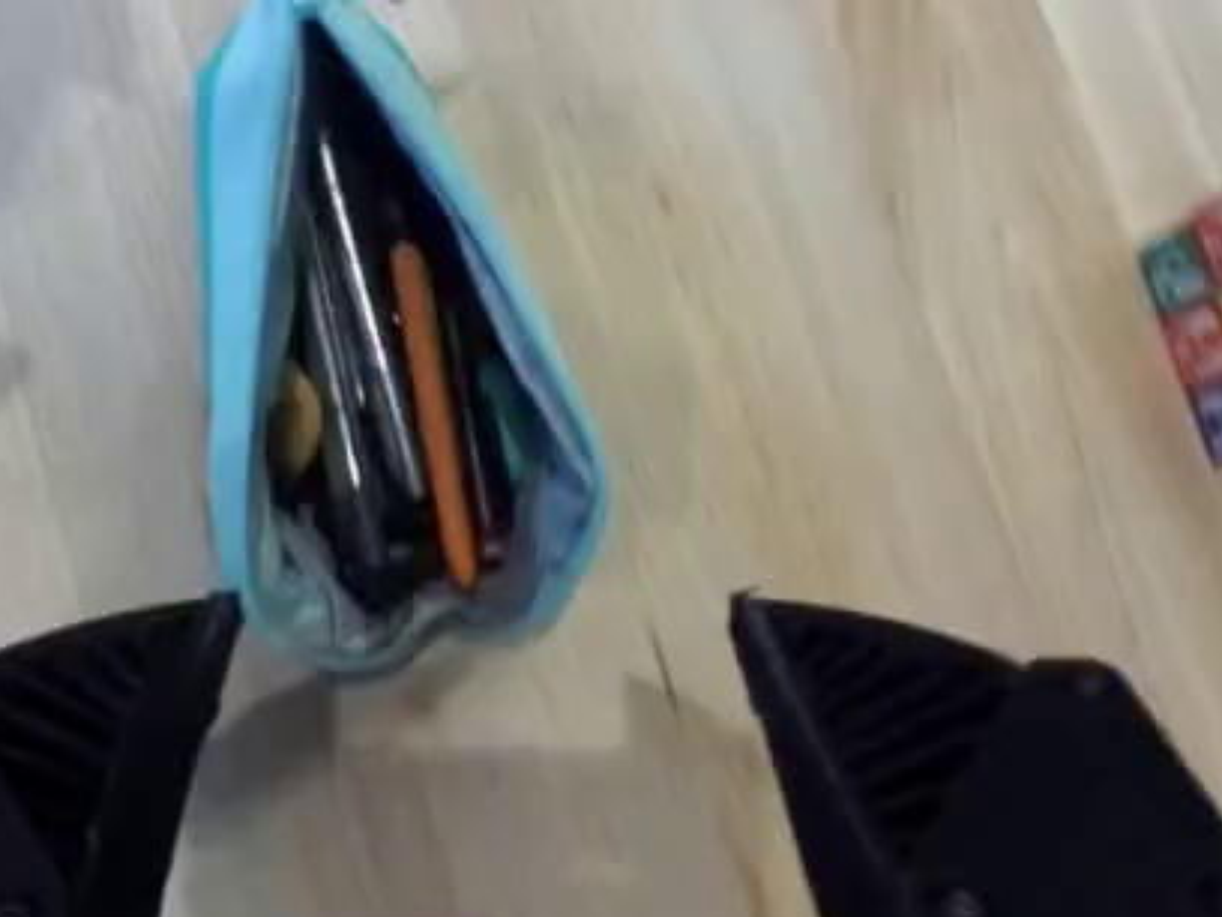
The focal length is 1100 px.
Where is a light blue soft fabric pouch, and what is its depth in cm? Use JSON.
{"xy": [271, 555], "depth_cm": 30.5}
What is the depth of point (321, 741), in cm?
36.6
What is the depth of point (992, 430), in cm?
40.4
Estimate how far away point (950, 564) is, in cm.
39.5
